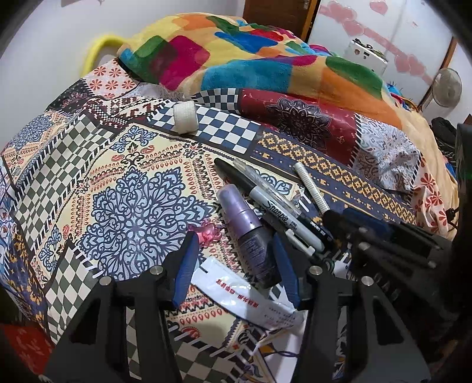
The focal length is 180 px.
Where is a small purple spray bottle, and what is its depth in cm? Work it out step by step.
Position in the image: (253, 237)
Endpoints: (237, 240), (266, 228)
Span in pixels = √((266 - 237)² + (240 - 228)²) = 31 px
Actual span ≈ 2.4 cm
Depth = focal length · actual span / span in pixels = 180 · 2.4 / 31 = 13.9 cm
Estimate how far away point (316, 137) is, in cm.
27.0
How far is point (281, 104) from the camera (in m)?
0.265
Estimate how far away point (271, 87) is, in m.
0.274
